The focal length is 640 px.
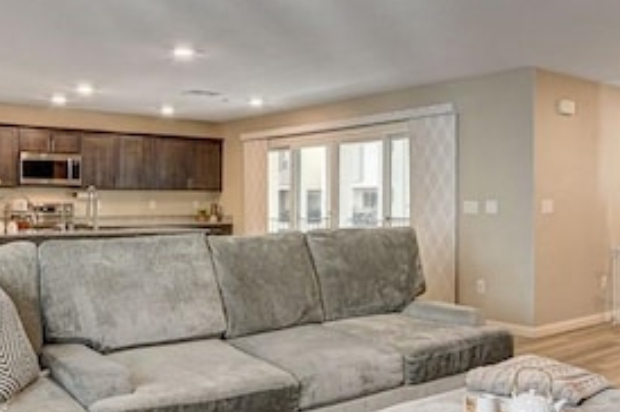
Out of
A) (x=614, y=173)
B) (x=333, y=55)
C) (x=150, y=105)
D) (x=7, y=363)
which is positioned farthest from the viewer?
(x=150, y=105)

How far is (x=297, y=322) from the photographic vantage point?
3632 millimetres

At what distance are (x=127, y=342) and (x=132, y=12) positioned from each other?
85.6 inches

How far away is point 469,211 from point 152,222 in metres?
4.85

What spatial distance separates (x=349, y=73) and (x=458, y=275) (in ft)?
7.27

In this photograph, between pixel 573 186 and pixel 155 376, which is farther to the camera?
pixel 573 186

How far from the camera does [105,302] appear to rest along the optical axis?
3.03 m

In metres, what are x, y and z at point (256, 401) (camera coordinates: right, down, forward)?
(-0.21, 0.80, 2.64)

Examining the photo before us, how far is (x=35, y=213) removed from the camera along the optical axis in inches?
314

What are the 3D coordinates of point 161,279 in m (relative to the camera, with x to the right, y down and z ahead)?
(-0.74, 0.37, 3.27)

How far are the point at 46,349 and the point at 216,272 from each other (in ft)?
3.14

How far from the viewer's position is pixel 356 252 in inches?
159

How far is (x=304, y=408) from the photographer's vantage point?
2.83 m

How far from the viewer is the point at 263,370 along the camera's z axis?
2.79m

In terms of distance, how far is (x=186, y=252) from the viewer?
3437 millimetres

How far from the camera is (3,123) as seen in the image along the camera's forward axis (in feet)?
25.8

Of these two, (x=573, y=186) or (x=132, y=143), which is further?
(x=132, y=143)

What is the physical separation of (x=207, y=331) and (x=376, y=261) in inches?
50.2

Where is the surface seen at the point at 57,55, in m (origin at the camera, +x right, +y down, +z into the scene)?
(-2.03, -1.22, 5.27)

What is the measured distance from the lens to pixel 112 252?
322 centimetres

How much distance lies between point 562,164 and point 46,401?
4860mm

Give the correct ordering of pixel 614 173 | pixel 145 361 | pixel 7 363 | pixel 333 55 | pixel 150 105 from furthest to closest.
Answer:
1. pixel 150 105
2. pixel 614 173
3. pixel 333 55
4. pixel 145 361
5. pixel 7 363

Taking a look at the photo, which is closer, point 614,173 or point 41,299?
point 41,299
